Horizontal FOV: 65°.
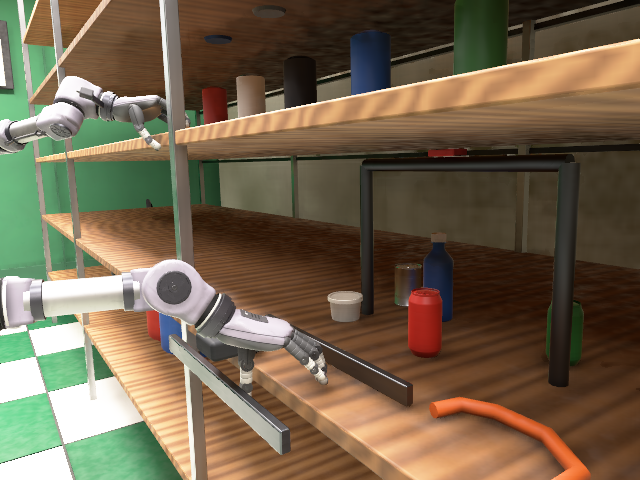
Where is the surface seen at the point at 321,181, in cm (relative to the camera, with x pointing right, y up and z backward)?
(1.1, 43.6, -375.2)

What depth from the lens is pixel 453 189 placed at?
271.3cm

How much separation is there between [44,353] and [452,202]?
2.617 m

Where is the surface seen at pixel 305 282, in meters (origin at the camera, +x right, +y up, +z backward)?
(-0.040, -0.118, -1.394)

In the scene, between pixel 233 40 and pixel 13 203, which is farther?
pixel 13 203

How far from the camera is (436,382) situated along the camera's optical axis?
29.57 inches

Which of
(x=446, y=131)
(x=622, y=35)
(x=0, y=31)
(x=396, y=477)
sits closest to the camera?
(x=396, y=477)

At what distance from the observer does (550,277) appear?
1387 millimetres

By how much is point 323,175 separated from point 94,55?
1963mm

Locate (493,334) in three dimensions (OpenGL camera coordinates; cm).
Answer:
(32.7, -17.8, -94.9)

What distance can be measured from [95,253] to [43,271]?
3.057 m

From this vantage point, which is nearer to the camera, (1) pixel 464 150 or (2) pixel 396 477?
(2) pixel 396 477

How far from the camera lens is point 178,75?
1026 millimetres

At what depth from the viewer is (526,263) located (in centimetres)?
157.6

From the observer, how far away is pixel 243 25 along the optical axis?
1.625 metres

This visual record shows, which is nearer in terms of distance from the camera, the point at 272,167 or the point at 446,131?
the point at 446,131

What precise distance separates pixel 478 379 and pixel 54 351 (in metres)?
3.090

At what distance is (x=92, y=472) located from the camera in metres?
1.891

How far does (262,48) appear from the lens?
6.422ft

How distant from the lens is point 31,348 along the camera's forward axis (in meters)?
3.208

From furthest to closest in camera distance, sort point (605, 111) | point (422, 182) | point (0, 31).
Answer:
point (0, 31) > point (422, 182) > point (605, 111)

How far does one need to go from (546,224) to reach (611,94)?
6.928 ft

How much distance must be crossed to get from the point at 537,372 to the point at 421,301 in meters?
0.205
